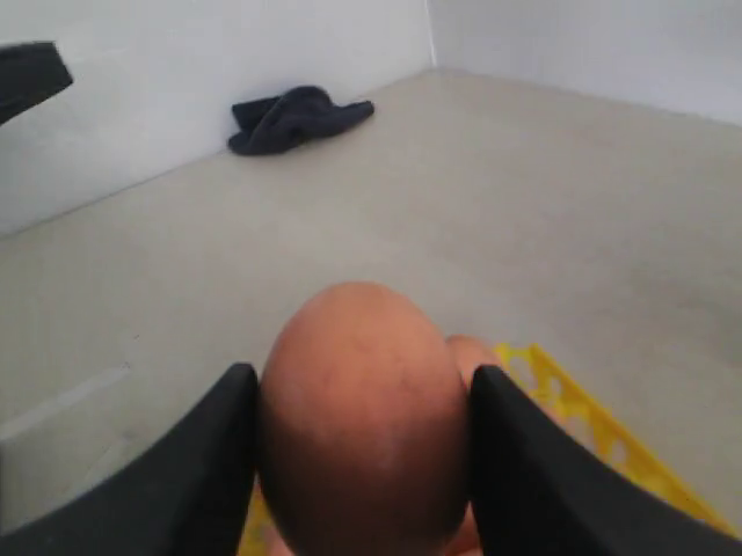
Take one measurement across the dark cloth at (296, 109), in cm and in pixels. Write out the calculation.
Physical span ~ 7.8 cm
Edges: (291, 89), (305, 141)
Apparent span = sqrt((305 - 291)**2 + (141 - 89)**2) = 54 px
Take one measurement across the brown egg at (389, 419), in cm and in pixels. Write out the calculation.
Physical span ~ 3.8 cm
Edges: (260, 419), (467, 419)
Apparent span = 467 - 260 = 207 px
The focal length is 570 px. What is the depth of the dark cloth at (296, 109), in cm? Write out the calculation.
Distance from the camera = focal length * physical span / apparent span = 570 * 7.8 / 54 = 82.3 cm
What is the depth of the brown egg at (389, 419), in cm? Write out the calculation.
Distance from the camera = focal length * physical span / apparent span = 570 * 3.8 / 207 = 10.5 cm
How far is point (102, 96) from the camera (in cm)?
71.7
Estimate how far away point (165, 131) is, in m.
0.78
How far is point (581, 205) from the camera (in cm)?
50.7
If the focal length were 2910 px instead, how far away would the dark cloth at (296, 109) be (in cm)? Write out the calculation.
Distance from the camera = focal length * physical span / apparent span = 2910 * 7.8 / 54 = 420.3 cm
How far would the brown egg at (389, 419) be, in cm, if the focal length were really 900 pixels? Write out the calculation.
Distance from the camera = focal length * physical span / apparent span = 900 * 3.8 / 207 = 16.5 cm
